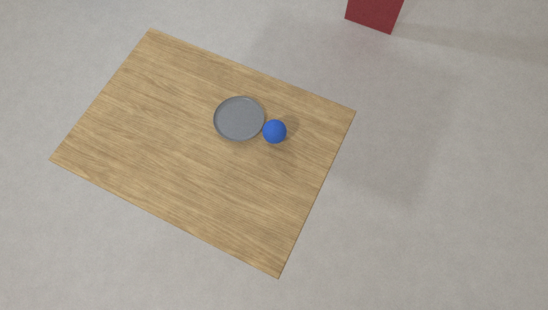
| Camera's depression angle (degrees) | 68 deg |
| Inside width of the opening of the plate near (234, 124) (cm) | 14 cm |
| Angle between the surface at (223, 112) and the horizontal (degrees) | 1 deg |
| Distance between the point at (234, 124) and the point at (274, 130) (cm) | 14 cm |
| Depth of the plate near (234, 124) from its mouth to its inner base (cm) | 1 cm |
